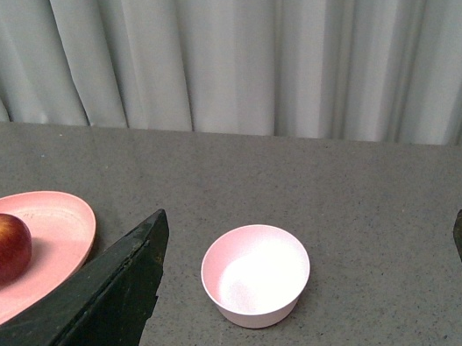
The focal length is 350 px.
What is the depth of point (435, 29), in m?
0.62
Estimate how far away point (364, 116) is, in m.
0.71
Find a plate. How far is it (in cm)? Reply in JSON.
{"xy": [55, 231], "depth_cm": 47.7}
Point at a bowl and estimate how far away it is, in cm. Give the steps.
Location: (255, 274)
Opposite edges: (220, 237), (292, 309)
Span in the image = sqrt((292 - 220)**2 + (309 - 237)**2) = 102 px
Physical span ~ 12.0 cm
Distance = focal length * physical span / span in the image = 350 * 12.0 / 102 = 41.2 cm
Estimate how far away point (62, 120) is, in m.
0.74
